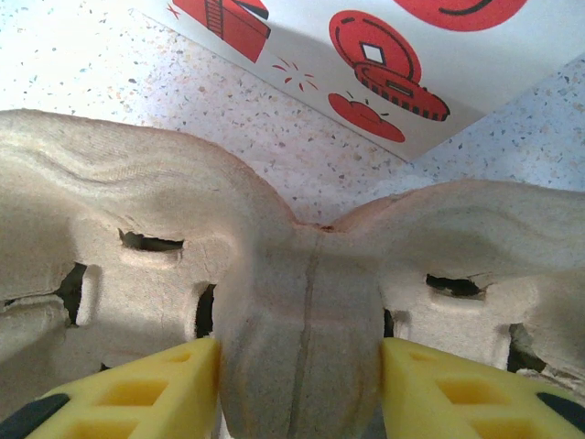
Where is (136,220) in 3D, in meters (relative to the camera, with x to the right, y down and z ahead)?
(-0.039, 0.000, 0.090)

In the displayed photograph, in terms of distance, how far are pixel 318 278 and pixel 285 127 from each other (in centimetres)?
12.9

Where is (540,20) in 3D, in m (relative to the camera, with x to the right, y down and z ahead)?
(0.050, -0.040, 0.072)

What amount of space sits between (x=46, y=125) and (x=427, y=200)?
0.280 feet

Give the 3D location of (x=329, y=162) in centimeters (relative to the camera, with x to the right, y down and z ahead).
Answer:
(2.0, -3.0, 19.2)

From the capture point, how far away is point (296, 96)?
7.45 inches

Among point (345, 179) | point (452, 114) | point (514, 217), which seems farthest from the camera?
point (345, 179)

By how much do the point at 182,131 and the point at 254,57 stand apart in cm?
5.6

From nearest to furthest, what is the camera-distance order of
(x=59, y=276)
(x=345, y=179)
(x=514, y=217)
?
1. (x=514, y=217)
2. (x=59, y=276)
3. (x=345, y=179)

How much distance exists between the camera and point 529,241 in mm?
79

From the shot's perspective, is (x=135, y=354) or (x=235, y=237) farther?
(x=135, y=354)

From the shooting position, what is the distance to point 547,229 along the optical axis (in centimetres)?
7.7

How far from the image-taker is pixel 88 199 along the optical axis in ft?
0.28

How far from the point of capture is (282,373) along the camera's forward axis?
0.08m

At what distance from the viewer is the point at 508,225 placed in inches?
3.08

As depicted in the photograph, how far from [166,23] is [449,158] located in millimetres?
168

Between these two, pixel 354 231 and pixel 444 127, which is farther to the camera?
pixel 444 127

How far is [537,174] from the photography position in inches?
7.33

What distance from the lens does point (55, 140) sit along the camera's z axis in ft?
0.26

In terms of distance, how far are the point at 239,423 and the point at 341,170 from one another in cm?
13.7

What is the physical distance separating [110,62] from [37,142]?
0.14 meters

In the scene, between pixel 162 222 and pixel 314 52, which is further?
pixel 314 52

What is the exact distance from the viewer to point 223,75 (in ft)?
0.64
